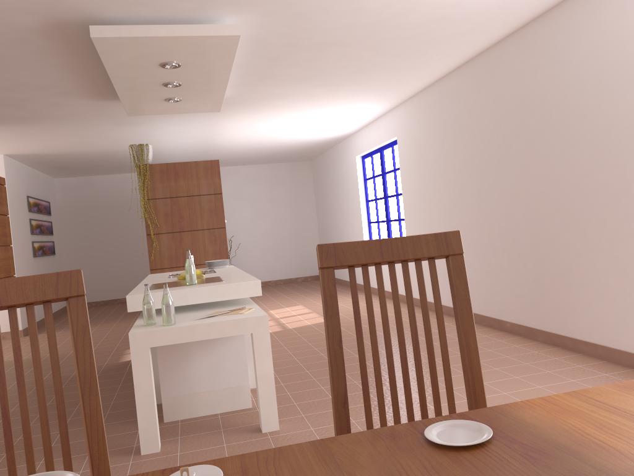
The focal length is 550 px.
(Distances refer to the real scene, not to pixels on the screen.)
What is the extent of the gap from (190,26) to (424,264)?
160 inches

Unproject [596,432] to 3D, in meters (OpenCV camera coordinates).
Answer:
(0.44, 0.30, 0.85)

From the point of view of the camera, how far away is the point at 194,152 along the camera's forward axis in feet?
29.1

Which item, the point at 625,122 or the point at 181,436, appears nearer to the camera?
the point at 181,436

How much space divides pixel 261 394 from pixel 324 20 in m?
2.48

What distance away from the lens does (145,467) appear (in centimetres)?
272

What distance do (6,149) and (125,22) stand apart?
4.61 meters

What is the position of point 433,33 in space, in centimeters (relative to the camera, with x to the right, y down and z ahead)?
(90, -157, 423)

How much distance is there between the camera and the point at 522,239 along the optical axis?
15.0 feet

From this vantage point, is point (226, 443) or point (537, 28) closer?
point (226, 443)

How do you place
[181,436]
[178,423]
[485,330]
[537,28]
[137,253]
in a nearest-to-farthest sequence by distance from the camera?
[181,436] → [178,423] → [537,28] → [485,330] → [137,253]

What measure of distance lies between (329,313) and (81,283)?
0.52 m

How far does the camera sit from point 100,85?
475cm

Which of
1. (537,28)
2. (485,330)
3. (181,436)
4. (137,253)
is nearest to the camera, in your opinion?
(181,436)

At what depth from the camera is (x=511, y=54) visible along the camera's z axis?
446 cm

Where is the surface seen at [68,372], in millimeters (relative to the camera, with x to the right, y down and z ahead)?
(-2280, 1230, 5037)

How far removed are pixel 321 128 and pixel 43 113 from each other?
3.69m

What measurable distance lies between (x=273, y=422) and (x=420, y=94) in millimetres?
4318

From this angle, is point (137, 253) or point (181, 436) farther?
point (137, 253)

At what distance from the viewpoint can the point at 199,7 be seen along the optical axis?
3.33 metres

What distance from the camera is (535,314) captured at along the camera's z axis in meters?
4.50

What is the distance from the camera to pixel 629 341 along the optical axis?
3.55 metres

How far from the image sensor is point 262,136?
804 cm
